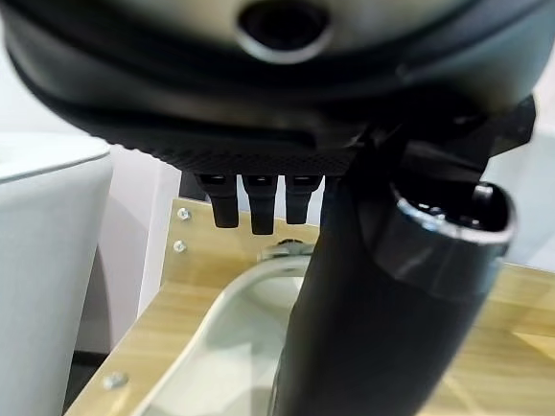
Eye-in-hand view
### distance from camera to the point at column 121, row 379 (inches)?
5.4 inches

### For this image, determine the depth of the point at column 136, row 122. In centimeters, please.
5.8 centimeters

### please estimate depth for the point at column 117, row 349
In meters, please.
0.158 meters

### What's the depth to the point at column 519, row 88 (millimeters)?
51 millimeters

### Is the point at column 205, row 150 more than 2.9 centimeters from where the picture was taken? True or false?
true

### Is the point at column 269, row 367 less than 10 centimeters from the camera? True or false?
false

